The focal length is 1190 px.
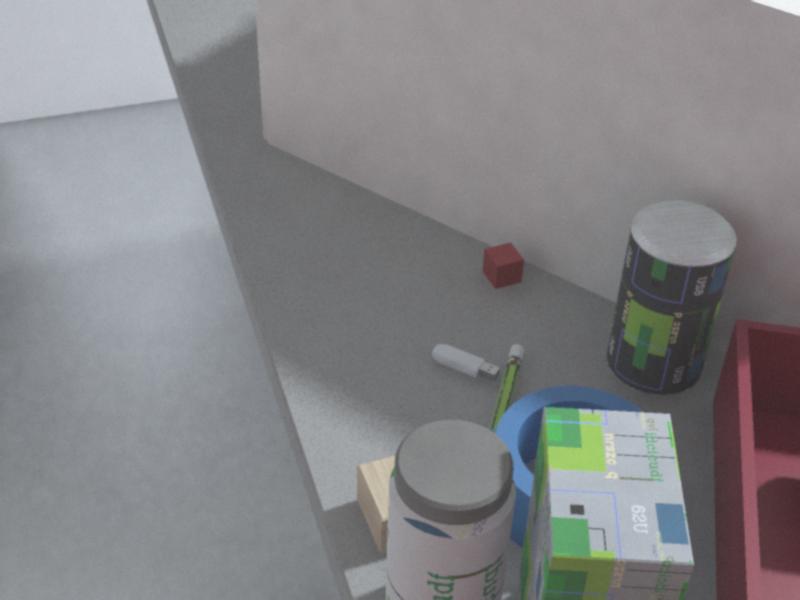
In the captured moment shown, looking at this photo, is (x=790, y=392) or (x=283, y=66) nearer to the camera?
(x=790, y=392)

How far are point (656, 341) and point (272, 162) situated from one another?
38.8cm

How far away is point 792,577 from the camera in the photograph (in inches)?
27.54

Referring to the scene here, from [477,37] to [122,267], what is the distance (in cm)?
136.5

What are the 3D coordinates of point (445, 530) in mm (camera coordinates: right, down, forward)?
(22, 112, 580)

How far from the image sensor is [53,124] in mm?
2411

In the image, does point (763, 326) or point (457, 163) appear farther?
point (457, 163)

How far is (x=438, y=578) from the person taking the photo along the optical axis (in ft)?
1.977

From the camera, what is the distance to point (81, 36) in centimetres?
233.8

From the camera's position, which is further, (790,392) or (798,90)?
(790,392)

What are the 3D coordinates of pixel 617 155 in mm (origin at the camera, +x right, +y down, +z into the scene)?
(148, -98, 812)

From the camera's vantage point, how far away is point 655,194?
0.810m

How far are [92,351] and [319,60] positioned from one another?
1.106 meters

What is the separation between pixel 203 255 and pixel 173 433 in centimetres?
42.3

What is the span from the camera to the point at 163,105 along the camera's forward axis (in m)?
2.474

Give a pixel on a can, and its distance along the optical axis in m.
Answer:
(669,296), 0.751 m

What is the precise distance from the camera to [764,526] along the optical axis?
0.727 metres

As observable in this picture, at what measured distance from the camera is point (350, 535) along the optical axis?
71.8 cm

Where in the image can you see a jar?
(449,514)
